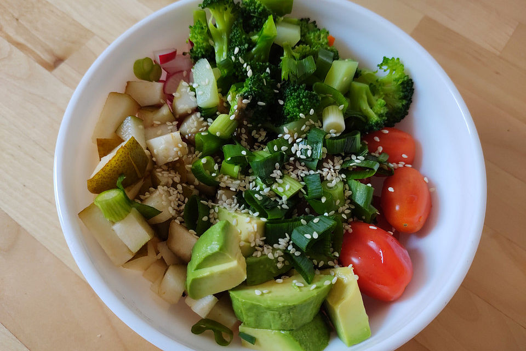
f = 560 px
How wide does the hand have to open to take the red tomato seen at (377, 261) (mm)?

23

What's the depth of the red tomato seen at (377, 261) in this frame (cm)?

24.3

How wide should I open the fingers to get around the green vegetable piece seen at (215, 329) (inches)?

0.3

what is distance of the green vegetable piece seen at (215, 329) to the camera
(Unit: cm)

23.8

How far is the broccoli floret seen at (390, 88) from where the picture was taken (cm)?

27.0

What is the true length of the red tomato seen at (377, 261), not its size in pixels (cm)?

3.8

